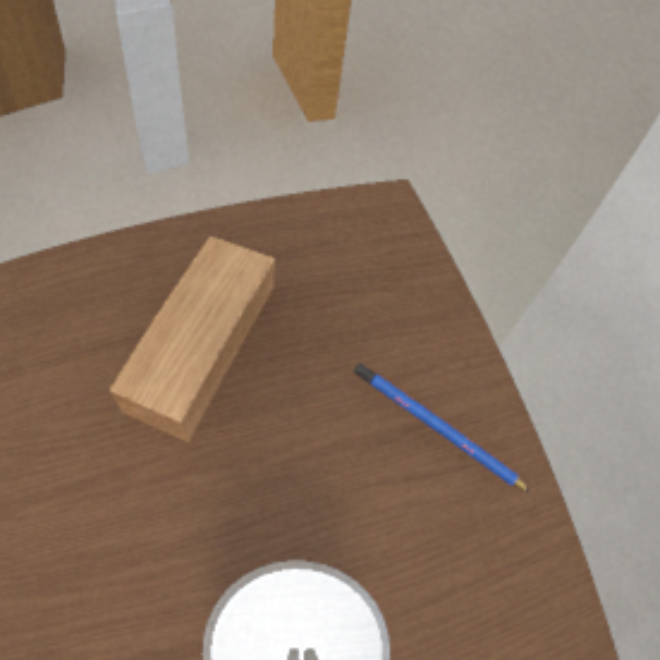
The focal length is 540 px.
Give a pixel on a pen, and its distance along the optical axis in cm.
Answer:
(438,426), 34.3 cm

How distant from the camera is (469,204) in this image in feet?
5.224

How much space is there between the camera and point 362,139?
169.7 cm

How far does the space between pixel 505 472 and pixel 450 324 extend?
4.71 inches

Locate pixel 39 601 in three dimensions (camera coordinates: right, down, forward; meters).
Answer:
(-0.177, 0.159, 0.260)

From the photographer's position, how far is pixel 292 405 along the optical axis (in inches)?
13.70

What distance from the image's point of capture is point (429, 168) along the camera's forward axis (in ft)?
5.440

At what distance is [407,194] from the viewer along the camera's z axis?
18.33 inches

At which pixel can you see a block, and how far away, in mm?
(194, 338), 326 mm

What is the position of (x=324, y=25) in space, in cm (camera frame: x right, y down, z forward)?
(-0.7, -89.8, 140.9)

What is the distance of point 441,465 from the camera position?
33.7 cm

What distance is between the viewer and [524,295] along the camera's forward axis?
1429 mm

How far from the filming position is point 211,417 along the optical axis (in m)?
0.337

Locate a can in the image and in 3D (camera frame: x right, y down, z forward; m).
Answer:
[295,620], at (-0.013, 0.109, 0.182)
